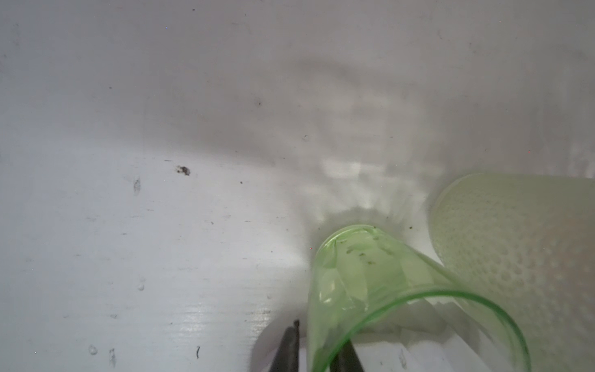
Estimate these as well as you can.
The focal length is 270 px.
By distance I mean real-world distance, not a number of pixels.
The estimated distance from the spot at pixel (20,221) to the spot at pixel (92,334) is 65 millimeters.
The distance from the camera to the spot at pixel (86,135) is 135 millimeters.
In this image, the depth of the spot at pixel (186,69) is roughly 131 millimeters.
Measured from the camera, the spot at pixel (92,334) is 157 millimeters away.
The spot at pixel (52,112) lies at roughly 132 millimeters from the camera.
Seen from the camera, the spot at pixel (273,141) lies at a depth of 141 millimeters.
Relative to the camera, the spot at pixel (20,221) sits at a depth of 142 millimeters.
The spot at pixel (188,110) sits 135 millimeters from the camera.
